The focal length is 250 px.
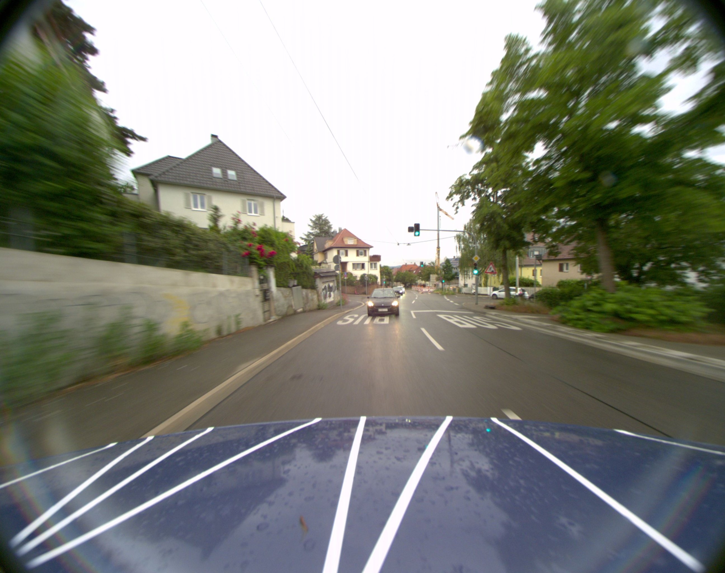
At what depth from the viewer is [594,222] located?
8.59 m

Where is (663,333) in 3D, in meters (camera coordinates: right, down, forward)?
(8.04, 1.19, 6.82)

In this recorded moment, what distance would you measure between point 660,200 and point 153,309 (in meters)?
14.4

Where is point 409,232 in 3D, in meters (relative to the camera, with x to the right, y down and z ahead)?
(3.48, -4.37, 19.65)

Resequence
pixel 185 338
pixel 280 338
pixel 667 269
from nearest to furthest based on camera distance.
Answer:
pixel 185 338 < pixel 280 338 < pixel 667 269

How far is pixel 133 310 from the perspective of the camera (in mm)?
4958

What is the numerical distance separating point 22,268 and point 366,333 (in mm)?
7577

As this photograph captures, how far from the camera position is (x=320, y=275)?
58.9 feet

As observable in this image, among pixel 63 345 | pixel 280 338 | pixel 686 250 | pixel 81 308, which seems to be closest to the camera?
pixel 63 345

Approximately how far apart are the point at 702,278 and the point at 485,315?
10674mm

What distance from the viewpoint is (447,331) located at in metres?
8.76

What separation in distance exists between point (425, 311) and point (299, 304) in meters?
7.36

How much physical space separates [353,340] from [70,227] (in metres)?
6.38

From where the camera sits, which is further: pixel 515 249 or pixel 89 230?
pixel 515 249

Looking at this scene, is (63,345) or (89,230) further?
(89,230)

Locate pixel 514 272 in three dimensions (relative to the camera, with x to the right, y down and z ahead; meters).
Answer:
(21.26, -2.33, 36.01)

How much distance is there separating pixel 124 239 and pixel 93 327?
5.63ft

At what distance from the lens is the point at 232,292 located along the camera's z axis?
832 centimetres

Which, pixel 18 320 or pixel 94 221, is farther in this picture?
pixel 94 221

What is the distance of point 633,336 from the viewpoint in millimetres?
7037

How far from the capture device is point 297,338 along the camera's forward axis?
7.88m

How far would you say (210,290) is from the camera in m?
7.27

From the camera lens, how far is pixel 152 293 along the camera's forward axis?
17.8 ft
